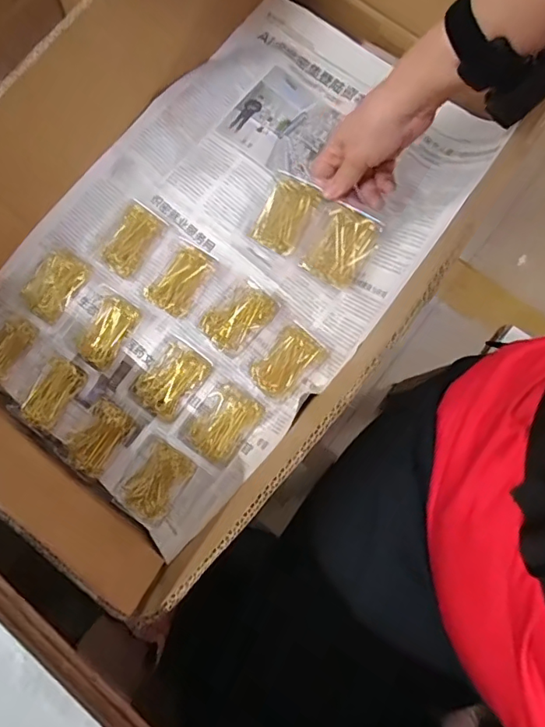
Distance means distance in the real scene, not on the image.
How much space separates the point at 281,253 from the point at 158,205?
0.148 metres

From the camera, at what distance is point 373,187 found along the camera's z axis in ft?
1.655

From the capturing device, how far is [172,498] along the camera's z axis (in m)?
0.519

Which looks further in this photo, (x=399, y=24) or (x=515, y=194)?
(x=515, y=194)

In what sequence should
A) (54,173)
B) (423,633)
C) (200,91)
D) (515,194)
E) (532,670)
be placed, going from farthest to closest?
(515,194), (200,91), (54,173), (423,633), (532,670)

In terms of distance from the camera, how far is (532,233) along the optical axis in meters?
1.135

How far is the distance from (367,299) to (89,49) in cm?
34.4

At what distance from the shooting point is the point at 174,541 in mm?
498

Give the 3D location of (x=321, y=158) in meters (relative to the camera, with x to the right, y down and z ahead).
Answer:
(0.044, -0.195, 0.493)

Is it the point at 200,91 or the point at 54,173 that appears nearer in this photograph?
the point at 54,173

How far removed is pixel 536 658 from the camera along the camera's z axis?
13.29 inches

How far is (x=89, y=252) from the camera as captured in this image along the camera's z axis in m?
0.545

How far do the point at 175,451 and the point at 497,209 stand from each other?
91.6cm

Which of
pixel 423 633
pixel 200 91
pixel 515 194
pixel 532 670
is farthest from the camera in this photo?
pixel 515 194

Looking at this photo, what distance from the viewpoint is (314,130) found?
0.576 m

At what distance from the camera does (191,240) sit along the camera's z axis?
55.6 cm

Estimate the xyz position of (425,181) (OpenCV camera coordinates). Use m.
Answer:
(0.160, -0.195, 0.568)

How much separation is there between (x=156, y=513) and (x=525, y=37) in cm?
48.5

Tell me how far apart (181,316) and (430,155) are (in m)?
0.321

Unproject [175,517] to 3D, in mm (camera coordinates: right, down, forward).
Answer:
(-98, 150, 513)

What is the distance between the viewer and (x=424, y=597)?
44.8 cm

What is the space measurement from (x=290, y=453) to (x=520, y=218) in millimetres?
888
